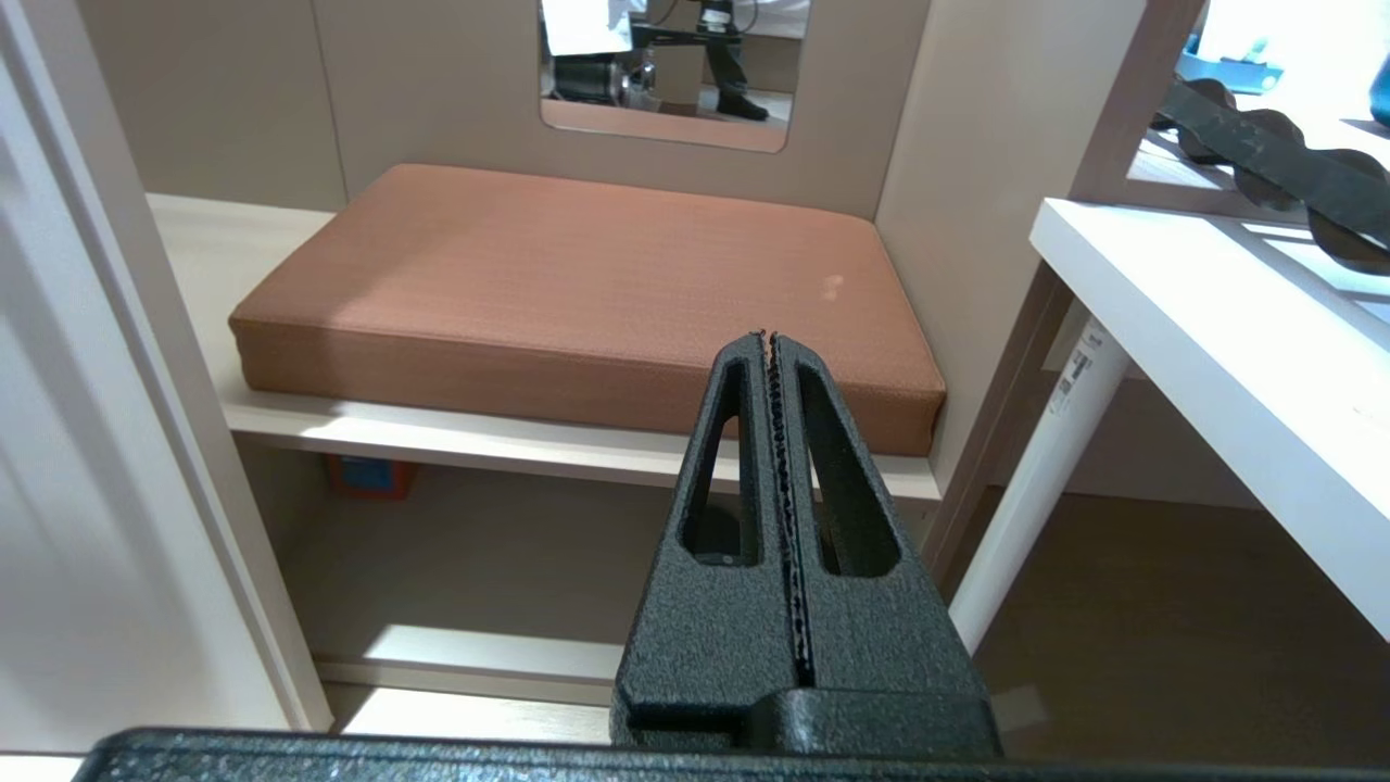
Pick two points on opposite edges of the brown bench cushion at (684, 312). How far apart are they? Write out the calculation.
True span ≈ 66.4 cm
Opposite edges: (275, 270), (922, 337)
Span in pixels = √((922 − 275)² + (337 − 270)²) = 650 px
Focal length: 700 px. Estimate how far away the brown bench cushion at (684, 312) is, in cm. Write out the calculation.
Depth = focal length × true span / span in pixels = 700 × 66.4 / 650 = 71.5 cm
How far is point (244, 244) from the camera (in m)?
0.914
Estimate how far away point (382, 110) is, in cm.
94.2
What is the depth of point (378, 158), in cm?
97.9
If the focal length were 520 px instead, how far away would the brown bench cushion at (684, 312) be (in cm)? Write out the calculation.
Depth = focal length × true span / span in pixels = 520 × 66.4 / 650 = 53.1 cm
